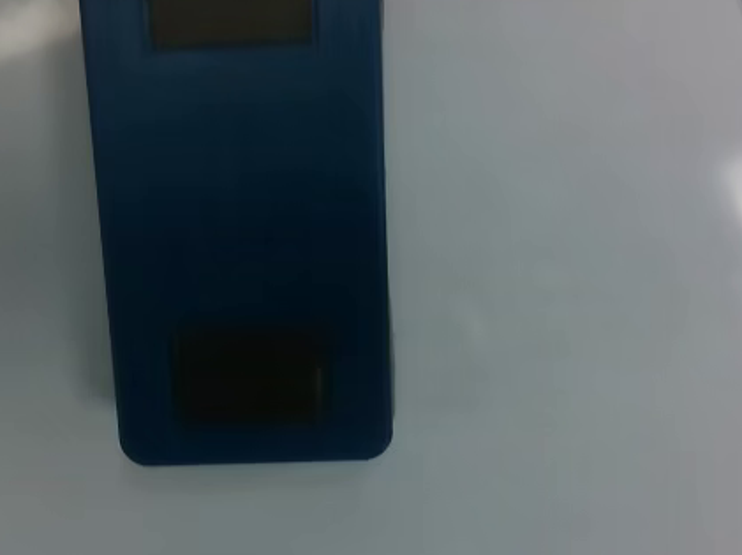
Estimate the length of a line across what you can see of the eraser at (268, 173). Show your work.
Real size ~ 5.3 cm
Opposite edges: (95, 178), (382, 170)
Size in pixels = sqrt((382 - 95)**2 + (178 - 170)**2) = 287 px
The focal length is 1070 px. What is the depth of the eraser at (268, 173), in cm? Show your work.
Depth = focal length * real size / size in pixels = 1070 * 5.3 / 287 = 19.8 cm
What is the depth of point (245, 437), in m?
0.206
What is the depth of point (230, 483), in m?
0.231
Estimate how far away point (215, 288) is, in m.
0.200
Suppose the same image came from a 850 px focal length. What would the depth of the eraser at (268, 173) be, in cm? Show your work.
Depth = focal length * real size / size in pixels = 850 * 5.3 / 287 = 15.7 cm
